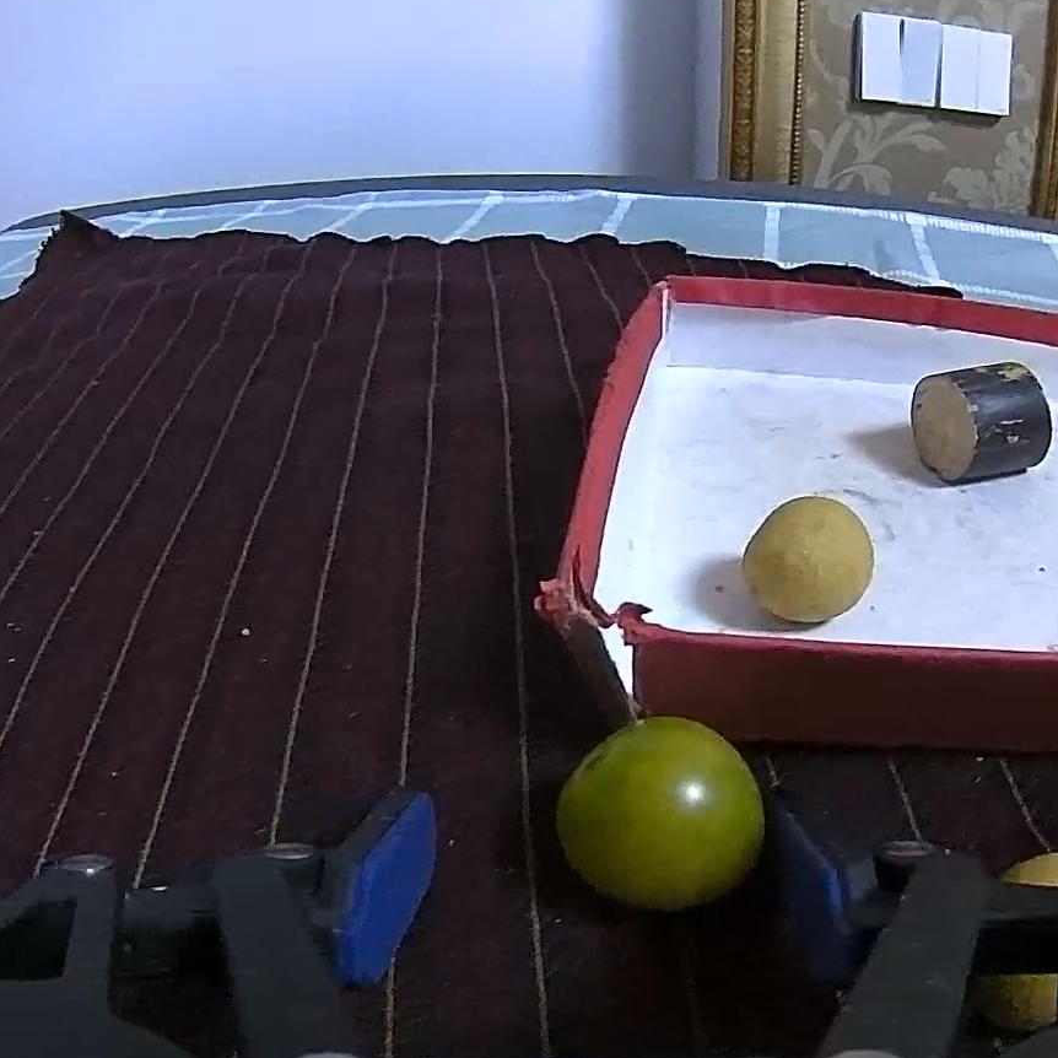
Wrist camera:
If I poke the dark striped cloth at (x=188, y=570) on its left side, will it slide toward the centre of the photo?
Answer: yes
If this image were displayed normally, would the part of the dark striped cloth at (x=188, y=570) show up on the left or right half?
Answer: left
